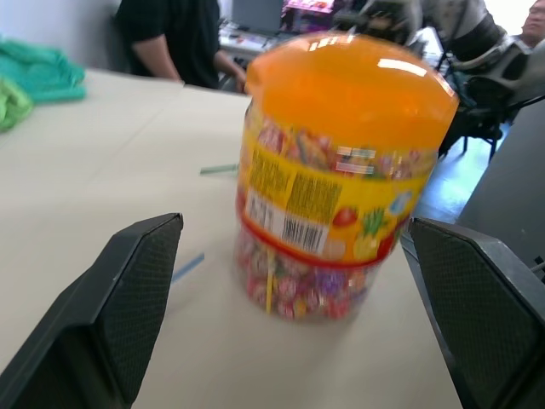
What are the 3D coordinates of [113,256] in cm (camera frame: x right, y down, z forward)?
(-3.2, 1.0, 6.8)

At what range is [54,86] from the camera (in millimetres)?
605

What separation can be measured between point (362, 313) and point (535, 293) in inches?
10.28

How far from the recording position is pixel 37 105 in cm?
57.6

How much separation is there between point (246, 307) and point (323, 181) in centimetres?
15.0

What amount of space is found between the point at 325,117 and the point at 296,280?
0.414 ft

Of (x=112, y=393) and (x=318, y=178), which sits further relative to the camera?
(x=318, y=178)

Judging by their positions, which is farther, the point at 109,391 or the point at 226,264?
the point at 226,264

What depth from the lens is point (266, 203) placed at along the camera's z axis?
22.1 cm

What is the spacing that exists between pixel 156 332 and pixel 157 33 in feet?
3.532

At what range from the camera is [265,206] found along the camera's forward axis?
0.224 meters

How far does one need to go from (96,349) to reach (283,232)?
0.558 ft

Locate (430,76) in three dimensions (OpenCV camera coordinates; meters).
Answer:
(0.089, -0.072, 0.186)

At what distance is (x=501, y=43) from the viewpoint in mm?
409

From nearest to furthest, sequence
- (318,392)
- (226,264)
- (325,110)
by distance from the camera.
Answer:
(325,110), (318,392), (226,264)

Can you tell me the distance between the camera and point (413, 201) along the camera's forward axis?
21.4 cm

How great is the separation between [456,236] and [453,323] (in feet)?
0.067

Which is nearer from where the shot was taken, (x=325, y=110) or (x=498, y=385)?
(x=498, y=385)

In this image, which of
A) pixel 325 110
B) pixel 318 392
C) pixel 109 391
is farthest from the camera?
pixel 318 392

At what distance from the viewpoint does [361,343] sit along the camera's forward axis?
282 mm

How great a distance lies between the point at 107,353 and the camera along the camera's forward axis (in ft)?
0.193

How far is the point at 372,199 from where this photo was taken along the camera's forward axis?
0.645 feet

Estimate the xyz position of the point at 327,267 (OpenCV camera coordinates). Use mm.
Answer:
(39, 42, 229)
